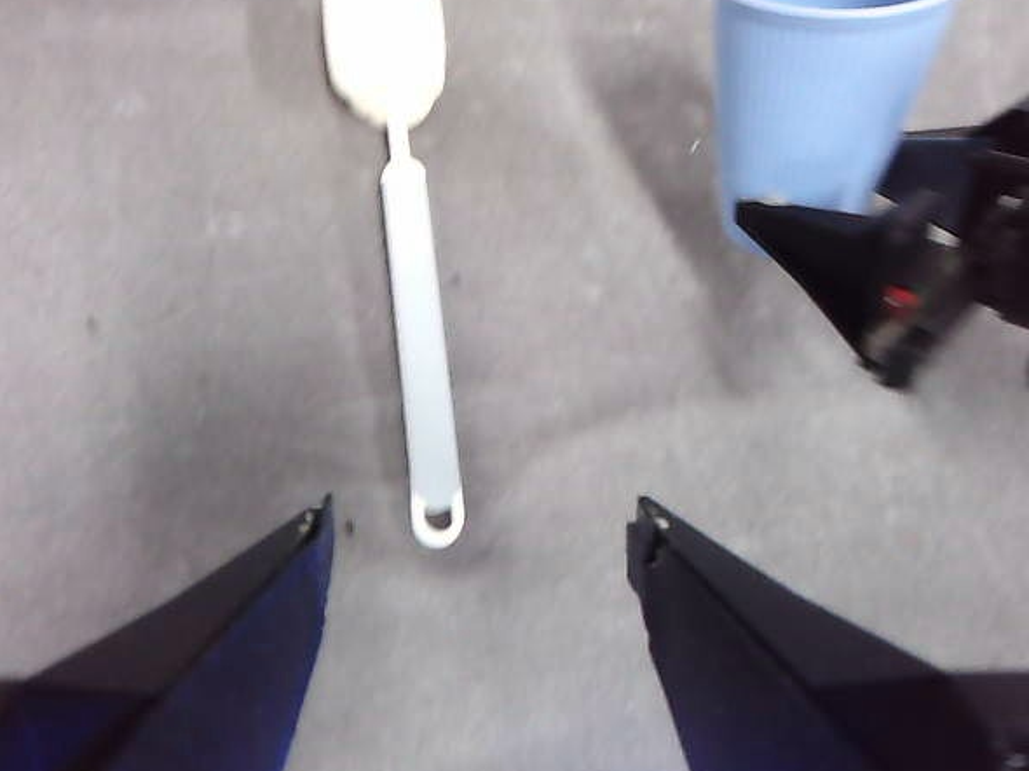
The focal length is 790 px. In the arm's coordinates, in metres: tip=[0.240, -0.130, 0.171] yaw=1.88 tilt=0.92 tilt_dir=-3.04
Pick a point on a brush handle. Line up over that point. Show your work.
Brush handle: at (419, 316)
Where the gripper would land: (363, 682)
Offset right in the picture ≈ 0.010 m
Offset up in the picture ≈ 0.133 m
Picture right, in the arm's axes = (cos(yaw), sin(yaw)) = (cos(1.88), sin(1.88)) = (-0.304, 0.953)
Picture up, in the arm's axes = (-sin(yaw), cos(yaw)) = (-0.953, -0.304)
Move = offset right × picture right + offset up × picture up = 0.010 × (-0.304, 0.953) + 0.133 × (-0.953, -0.304) = (-0.130, -0.031) m
Goal = tip + move = (0.240, -0.130) + (-0.130, -0.031) = (0.110, -0.161) m
Length of the move = √((-0.130)² + (-0.031)²) = 0.134 m
Lined up before the move (within 0.02 m)? 0.134 ≥ 0.02, so no
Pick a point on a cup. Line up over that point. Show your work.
Cup: at (829, 32)
Where the gripper would land: (363, 682)
Offset right in the picture ≈ 0.120 m
Offset up in the picture ≈ 0.180 m
Picture right, in the arm's axes = (cos(yaw), sin(yaw)) = (cos(1.88), sin(1.88)) = (-0.304, 0.953)
Picture up, in the arm's axes = (-sin(yaw), cos(yaw)) = (-0.953, -0.304)
Move = offset right × picture right + offset up × picture up = 0.120 × (-0.304, 0.953) + 0.180 × (-0.953, -0.304) = (-0.208, 0.060) m
Goal = tip + move = (0.240, -0.130) + (-0.208, 0.060) = (0.032, -0.070) m
Length of the move = √((-0.208)² + 0.060²) = 0.216 m
Lined up before the move (within 0.02 m)? 0.216 ≥ 0.02, so no
